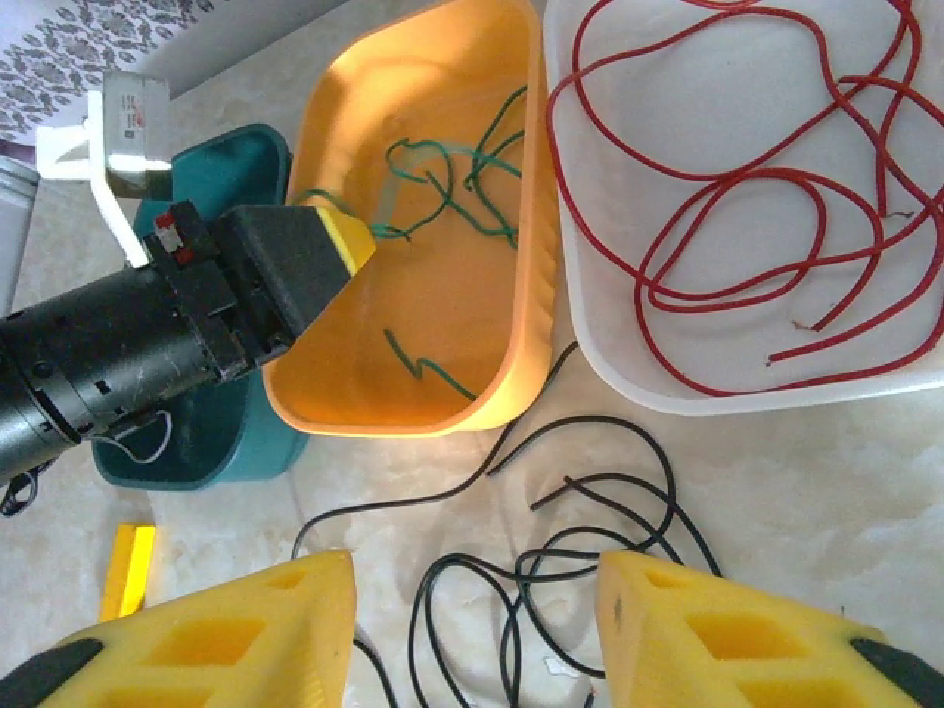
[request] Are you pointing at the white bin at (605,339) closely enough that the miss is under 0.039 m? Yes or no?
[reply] no
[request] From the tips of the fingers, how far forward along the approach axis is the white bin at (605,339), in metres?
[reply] 0.153 m
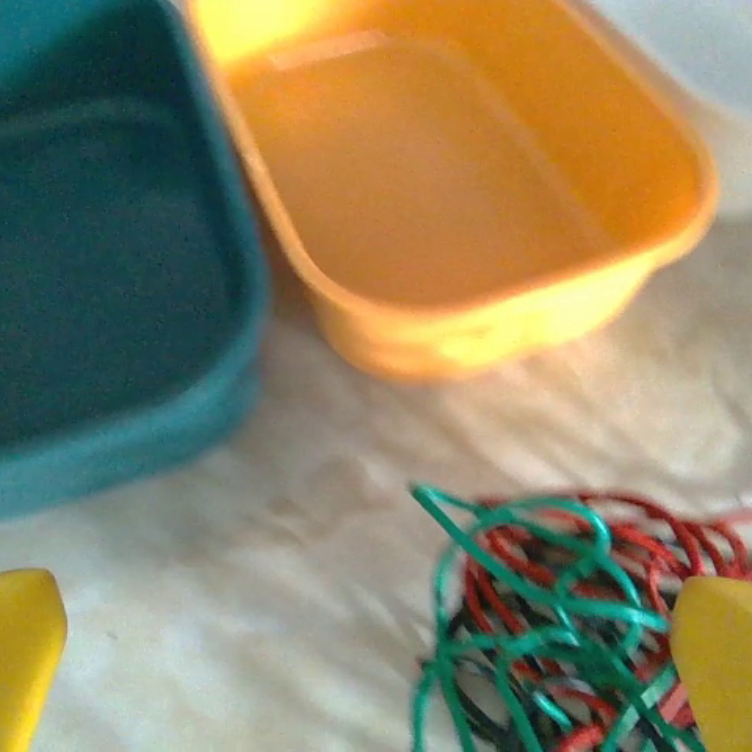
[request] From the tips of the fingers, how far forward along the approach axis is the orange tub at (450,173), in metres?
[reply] 0.256 m
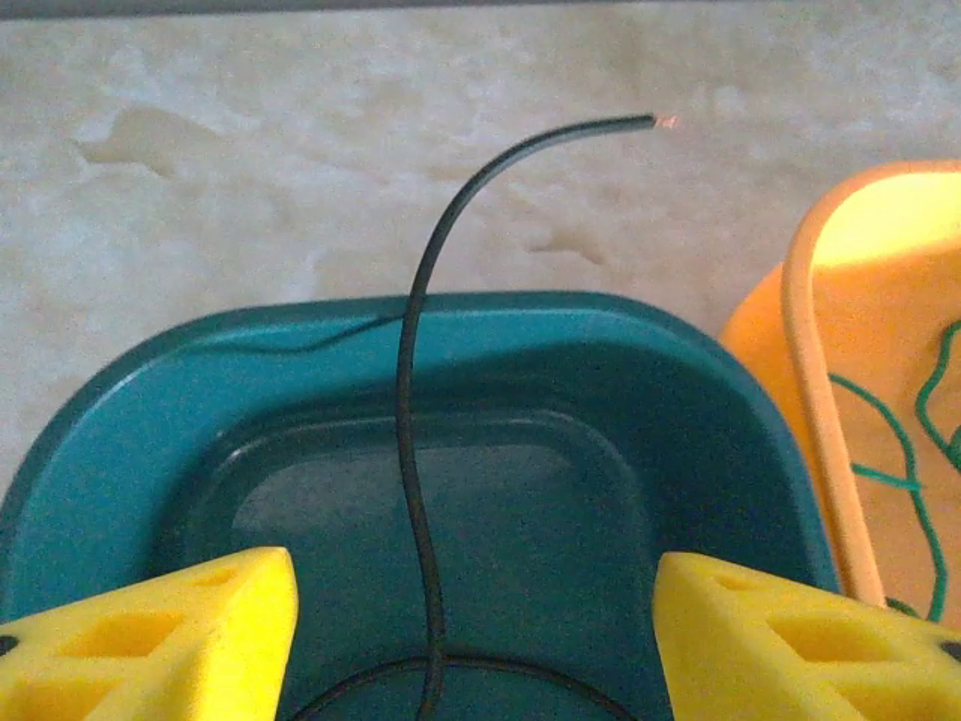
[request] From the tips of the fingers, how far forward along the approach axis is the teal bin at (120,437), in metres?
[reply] 0.036 m
